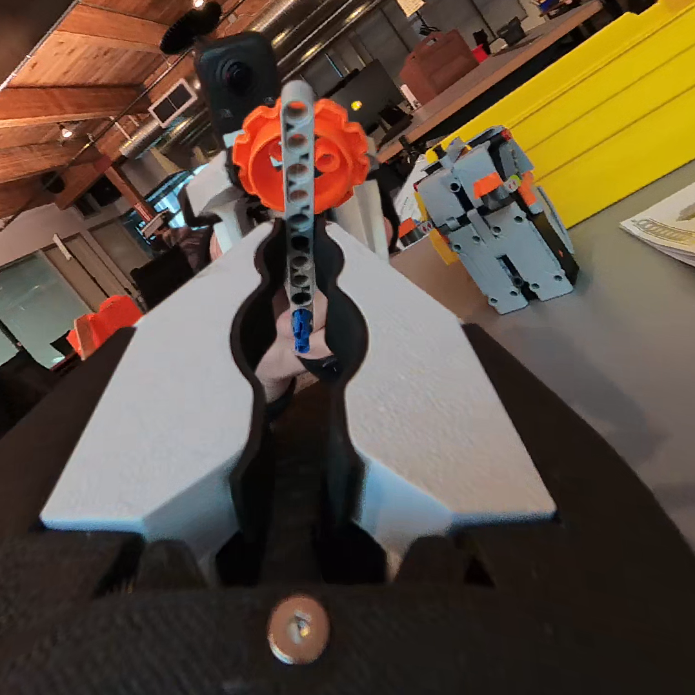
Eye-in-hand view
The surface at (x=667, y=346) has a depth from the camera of twenty-six centimetres.
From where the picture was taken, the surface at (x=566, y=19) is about one hundred forty-five centimetres away.
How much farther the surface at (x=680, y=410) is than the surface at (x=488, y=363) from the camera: fourteen centimetres.
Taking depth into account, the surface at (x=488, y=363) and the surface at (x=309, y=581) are twenty centimetres apart.
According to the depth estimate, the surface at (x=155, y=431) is eight centimetres from the camera.
